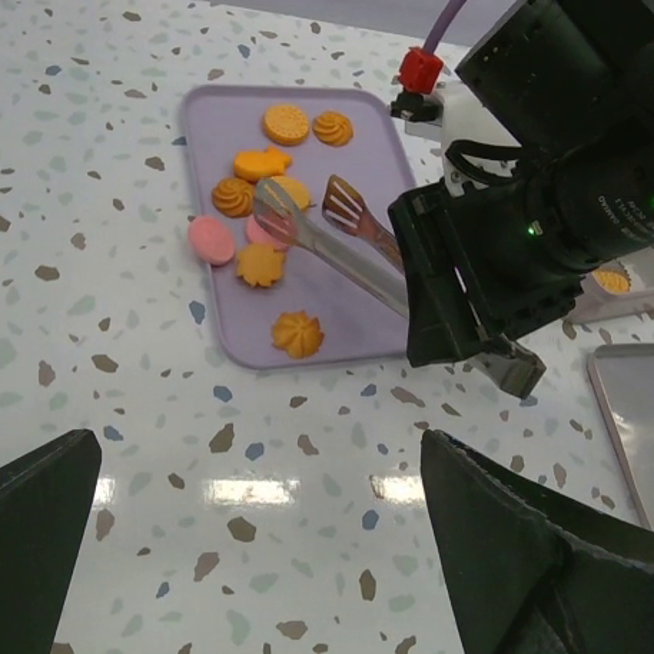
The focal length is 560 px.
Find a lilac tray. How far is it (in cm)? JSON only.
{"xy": [223, 115], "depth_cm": 55.5}
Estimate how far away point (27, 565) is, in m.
0.11
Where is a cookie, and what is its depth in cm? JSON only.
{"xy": [286, 125], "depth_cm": 55.1}
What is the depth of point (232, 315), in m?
0.46
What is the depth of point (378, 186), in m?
0.56
